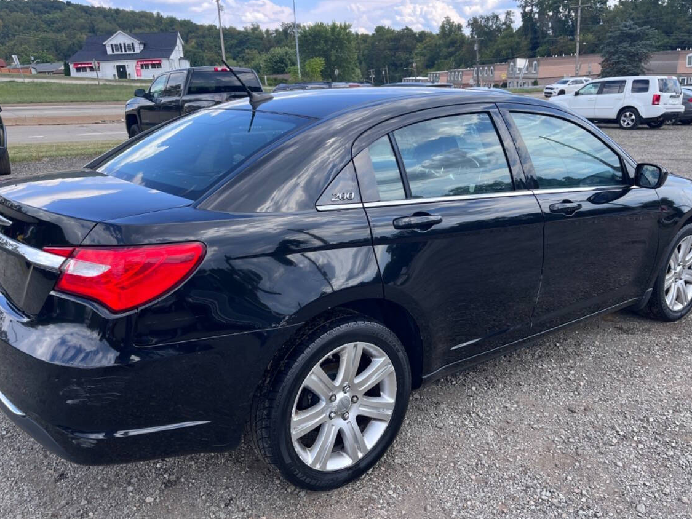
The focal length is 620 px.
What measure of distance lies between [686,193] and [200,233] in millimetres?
3447

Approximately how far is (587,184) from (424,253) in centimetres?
141

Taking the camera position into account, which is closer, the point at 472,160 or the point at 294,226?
the point at 294,226

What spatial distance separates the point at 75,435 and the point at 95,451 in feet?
0.31

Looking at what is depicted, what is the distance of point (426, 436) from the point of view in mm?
3037

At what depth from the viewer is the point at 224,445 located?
2384mm

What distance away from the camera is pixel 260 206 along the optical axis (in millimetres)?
2383

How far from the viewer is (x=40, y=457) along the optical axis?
9.32 ft

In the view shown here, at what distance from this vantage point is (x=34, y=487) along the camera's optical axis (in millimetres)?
2634

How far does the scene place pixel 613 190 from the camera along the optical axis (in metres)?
3.64

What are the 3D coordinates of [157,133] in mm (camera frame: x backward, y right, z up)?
(-3451, -1059, 709)

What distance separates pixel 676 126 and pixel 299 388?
22542 millimetres

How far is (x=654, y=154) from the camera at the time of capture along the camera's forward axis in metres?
13.9

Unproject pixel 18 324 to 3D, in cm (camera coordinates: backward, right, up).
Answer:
(-227, -121, -24)

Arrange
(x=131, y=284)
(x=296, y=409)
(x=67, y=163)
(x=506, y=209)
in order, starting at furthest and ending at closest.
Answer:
(x=67, y=163), (x=506, y=209), (x=296, y=409), (x=131, y=284)

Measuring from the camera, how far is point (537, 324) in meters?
3.40

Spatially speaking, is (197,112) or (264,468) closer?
(264,468)

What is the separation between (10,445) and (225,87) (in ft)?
37.3

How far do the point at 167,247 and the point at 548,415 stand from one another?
218cm

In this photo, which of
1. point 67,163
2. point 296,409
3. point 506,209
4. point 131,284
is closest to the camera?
point 131,284

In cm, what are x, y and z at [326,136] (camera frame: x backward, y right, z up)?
(-265, -8, 53)

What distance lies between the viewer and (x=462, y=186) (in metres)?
3.00

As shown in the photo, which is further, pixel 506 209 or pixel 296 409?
pixel 506 209
